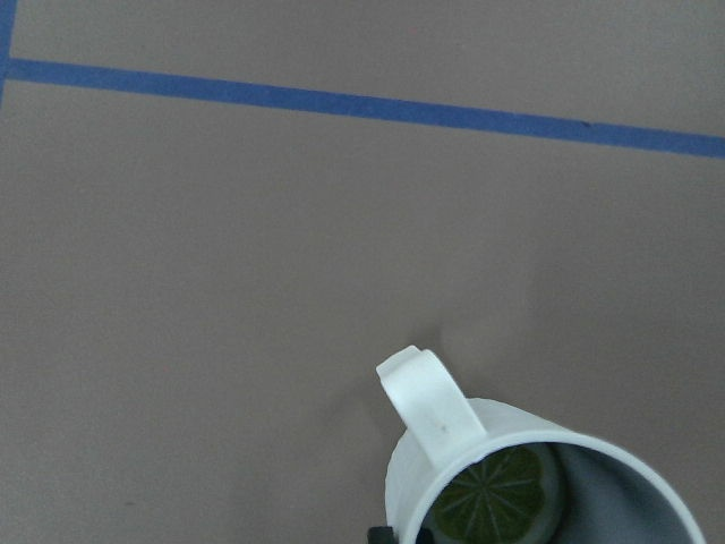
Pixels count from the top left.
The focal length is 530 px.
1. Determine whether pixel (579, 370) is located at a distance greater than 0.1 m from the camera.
Yes
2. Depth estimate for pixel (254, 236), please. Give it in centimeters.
Approximately 23.2 cm
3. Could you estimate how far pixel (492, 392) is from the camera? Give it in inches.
Approximately 9.1 in
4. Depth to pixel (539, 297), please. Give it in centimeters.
Approximately 23.4 cm
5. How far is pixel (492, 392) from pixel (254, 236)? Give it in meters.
Approximately 0.125 m
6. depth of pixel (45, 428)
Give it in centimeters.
Approximately 22.5 cm
